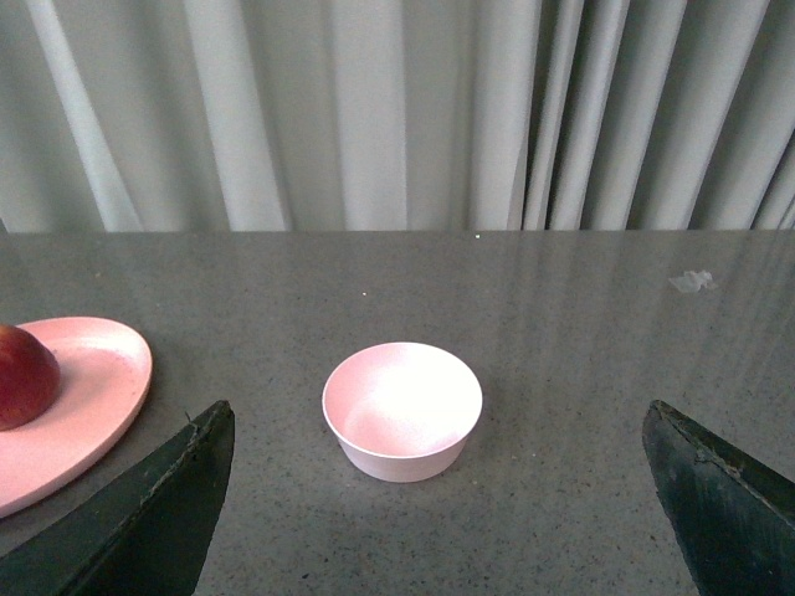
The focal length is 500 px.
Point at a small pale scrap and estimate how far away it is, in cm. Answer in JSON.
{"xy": [692, 281], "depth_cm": 60.7}
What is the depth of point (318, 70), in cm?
61.4
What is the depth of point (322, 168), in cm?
69.2
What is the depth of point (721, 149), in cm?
66.4
